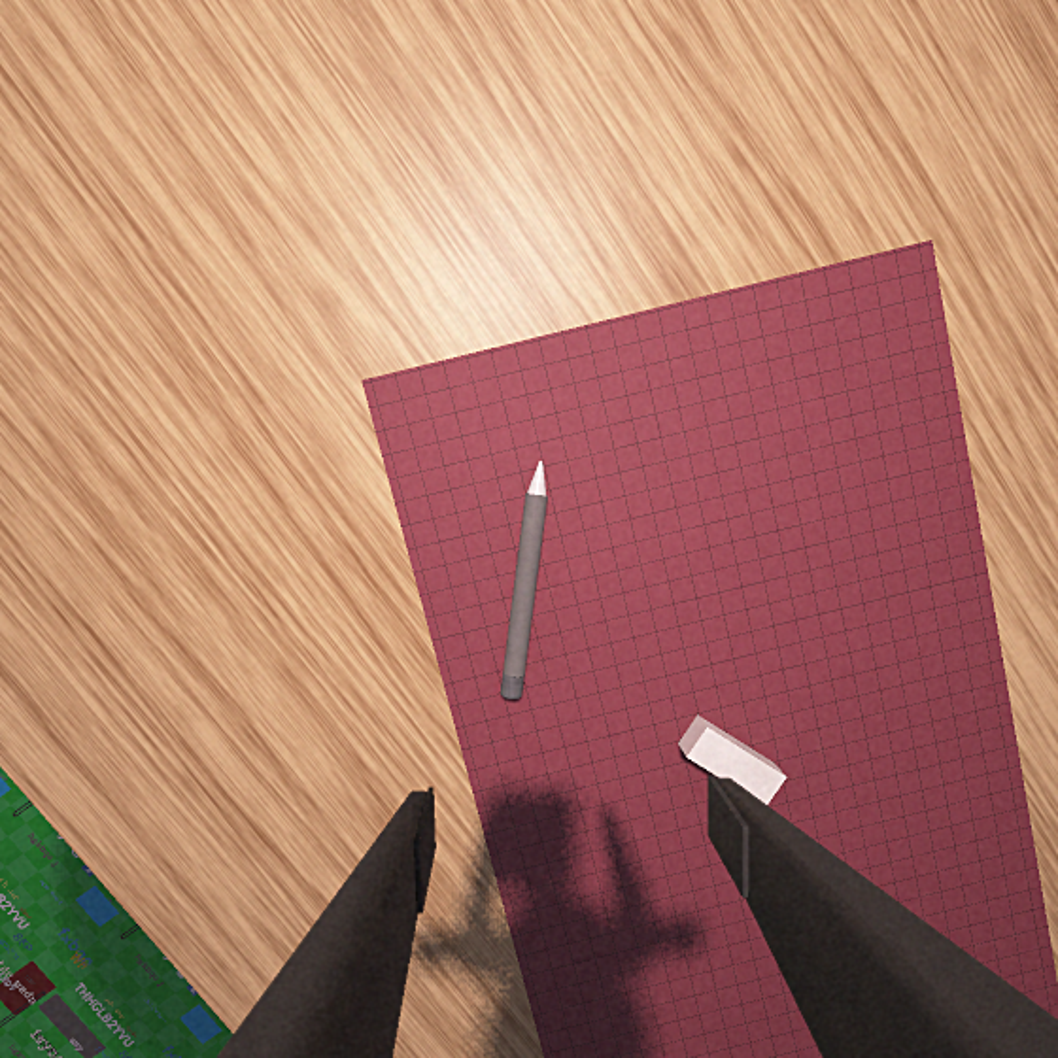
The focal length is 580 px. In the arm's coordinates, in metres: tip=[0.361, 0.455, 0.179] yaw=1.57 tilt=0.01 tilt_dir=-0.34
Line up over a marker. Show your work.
Marker: pixel (524, 586)
Going straight down, the gripper lands at: (531, 585)
Offset right in the image: about -0.004 m
Offset up in the image: about 0.000 m
Image right, in the arm's axes = (cos(yaw), sin(yaw)) = (cos(1.57), sin(1.57)) = (0.001, 1.000)
Image up, in the arm's axes = (-sin(yaw), cos(yaw)) = (-1.000, 0.001)
Move = offset right * image right + offset up * image up = -0.004 * (0.001, 1.000) + 0.000 * (-1.000, 0.001) = (0.000, -0.004) m
New position = tip + move = (0.361, 0.455) + (0.000, -0.004) = (0.361, 0.451) m
Length of the move = sqrt(0.000^2 + (-0.004)^2) = 0.004 m
Lined up already (within 0.02 m)? 0.004 < 0.02, so yes
